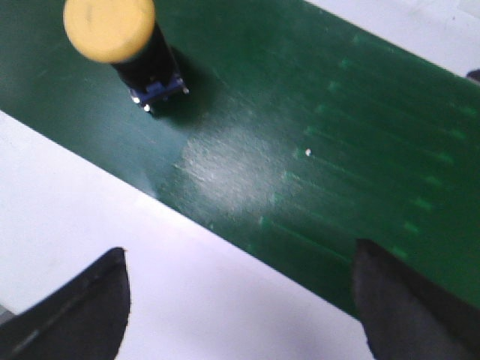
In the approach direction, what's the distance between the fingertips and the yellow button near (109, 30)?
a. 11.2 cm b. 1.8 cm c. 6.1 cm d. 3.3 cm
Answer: c.
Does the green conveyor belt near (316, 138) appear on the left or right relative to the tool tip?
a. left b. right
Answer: b.
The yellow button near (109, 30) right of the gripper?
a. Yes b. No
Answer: b.
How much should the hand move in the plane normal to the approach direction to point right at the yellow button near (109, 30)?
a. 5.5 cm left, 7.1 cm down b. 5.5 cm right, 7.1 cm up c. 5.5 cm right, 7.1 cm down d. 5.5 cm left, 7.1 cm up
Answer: d.
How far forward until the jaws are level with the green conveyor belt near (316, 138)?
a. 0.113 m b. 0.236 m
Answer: a.
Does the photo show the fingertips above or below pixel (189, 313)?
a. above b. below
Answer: a.
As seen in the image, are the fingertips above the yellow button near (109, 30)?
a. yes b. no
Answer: b.
